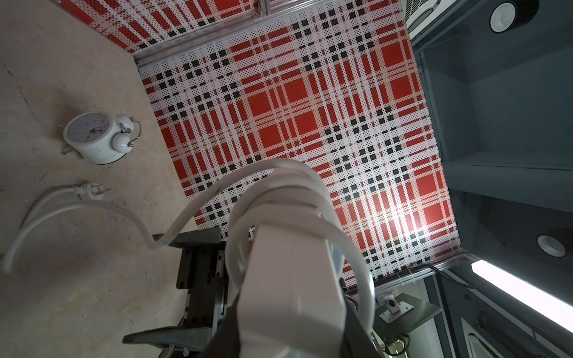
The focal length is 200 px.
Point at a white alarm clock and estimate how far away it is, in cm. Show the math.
Position in the image: (100, 136)
Endpoints: (99, 164), (103, 113)
Apparent size = √((103 − 99)² + (164 − 113)²) = 51 px
Real size ≈ 8.7 cm
Distance from the camera = focal length × real size ÷ apparent size = 200 × 8.7 ÷ 51 = 34.1 cm
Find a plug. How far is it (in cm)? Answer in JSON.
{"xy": [94, 190], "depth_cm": 37.7}
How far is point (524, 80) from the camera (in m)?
2.09
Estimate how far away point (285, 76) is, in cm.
73.1
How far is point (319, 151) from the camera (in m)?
0.76
